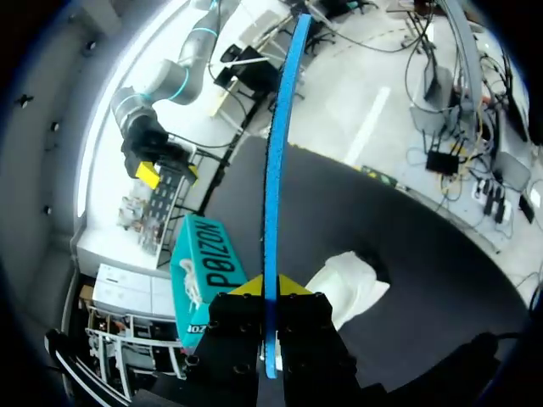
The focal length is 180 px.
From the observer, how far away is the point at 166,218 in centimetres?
258.9

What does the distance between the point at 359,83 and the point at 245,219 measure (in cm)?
171.9

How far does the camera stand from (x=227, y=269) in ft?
1.575

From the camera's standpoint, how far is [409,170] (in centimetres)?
77.3

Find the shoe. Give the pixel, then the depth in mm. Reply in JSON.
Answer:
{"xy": [347, 284], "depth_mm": 186}

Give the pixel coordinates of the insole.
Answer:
(274, 169)

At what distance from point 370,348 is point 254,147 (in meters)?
0.731

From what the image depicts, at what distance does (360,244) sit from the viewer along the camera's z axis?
0.279 m

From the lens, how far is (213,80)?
219.0 cm

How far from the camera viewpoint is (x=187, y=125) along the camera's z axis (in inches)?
94.08

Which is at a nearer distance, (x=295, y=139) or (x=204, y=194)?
(x=295, y=139)

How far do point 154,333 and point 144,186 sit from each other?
2383mm

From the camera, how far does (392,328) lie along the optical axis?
18.2 cm

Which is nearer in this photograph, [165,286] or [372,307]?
[372,307]

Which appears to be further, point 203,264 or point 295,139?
point 295,139

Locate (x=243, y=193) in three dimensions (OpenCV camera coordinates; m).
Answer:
(-0.110, -0.055, 0.652)

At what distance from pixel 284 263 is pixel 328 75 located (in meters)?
2.259

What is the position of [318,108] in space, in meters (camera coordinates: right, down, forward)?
(0.480, -1.055, 1.643)

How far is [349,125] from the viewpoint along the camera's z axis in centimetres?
129.6
